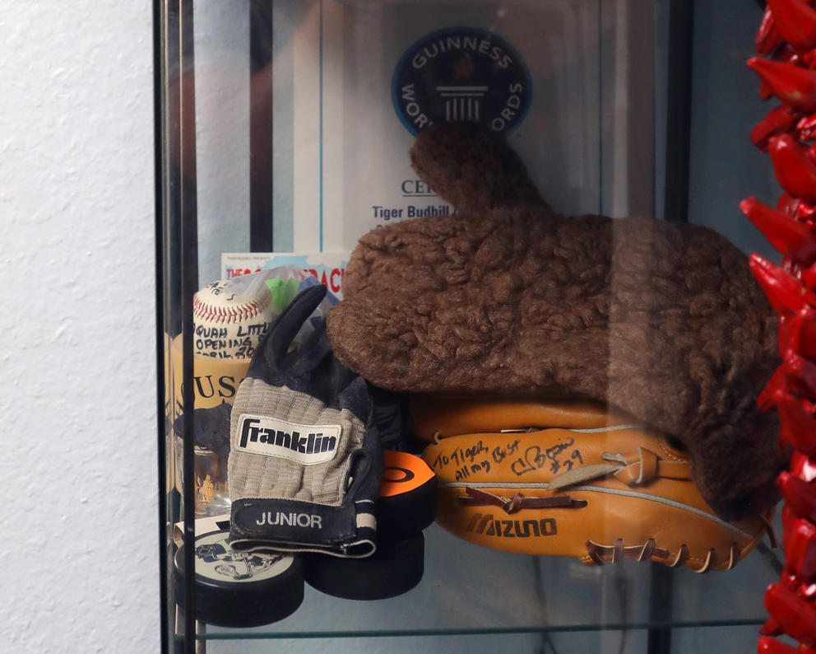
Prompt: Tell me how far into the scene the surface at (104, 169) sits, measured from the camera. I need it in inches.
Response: About 36.4 in.

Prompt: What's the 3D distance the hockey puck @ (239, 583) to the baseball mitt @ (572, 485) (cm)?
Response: Around 21.5 cm, point to point.

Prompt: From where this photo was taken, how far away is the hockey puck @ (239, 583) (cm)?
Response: About 68.3 cm from the camera.

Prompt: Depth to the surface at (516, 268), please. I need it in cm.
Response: The camera is 70.6 cm from the surface at (516, 268).

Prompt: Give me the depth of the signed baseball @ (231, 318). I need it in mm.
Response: The depth is 721 mm.

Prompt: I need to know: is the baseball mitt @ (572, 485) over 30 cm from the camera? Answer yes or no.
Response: Yes.

